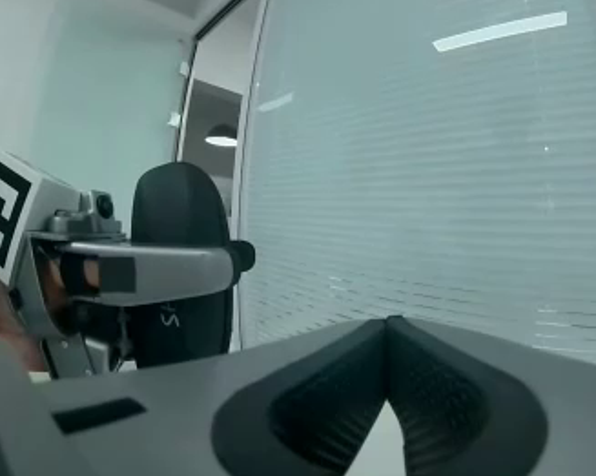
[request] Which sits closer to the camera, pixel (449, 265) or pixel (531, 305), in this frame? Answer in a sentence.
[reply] Between pixel (531, 305) and pixel (449, 265), the nearer to the camera turns out to be pixel (531, 305).
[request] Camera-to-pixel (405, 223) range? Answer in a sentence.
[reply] Looking through the camera, pixel (405, 223) is about 0.534 m away.
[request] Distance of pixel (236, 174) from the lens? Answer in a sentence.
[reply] Measured from the camera, pixel (236, 174) is 1.010 m away.
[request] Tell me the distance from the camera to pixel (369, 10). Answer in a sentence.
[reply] Judging by eye, pixel (369, 10) is 0.561 m from the camera.
